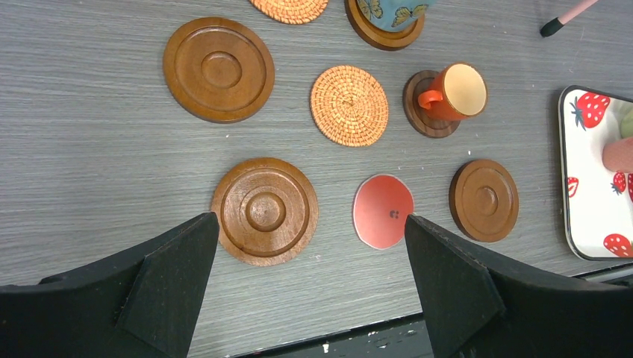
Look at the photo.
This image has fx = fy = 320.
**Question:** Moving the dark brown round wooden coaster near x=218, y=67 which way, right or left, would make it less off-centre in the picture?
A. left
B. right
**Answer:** B

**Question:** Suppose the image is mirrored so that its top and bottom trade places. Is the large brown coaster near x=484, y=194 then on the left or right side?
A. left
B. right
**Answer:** B

